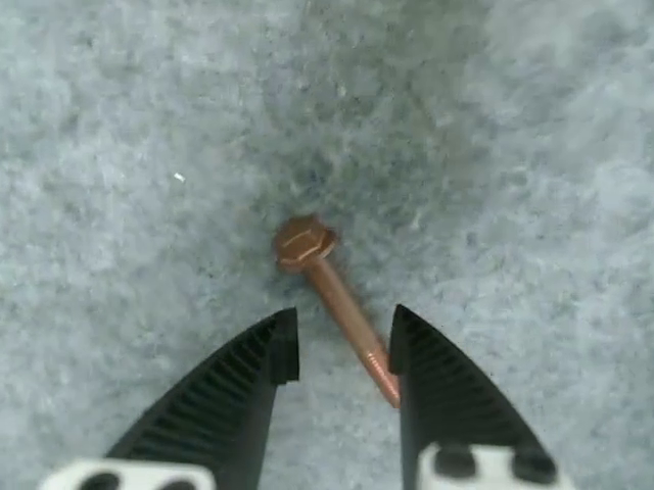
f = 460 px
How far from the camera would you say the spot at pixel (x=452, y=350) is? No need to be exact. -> I'd say 11 cm.
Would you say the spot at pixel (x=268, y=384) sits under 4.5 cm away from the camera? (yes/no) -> no
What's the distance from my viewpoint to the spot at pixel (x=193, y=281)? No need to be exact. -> 15 cm.
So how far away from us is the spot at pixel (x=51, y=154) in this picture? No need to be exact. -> Estimated at 13 cm.
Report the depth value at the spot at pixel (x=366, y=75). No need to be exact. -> Maybe 14 cm.
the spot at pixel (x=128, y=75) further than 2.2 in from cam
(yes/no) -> yes
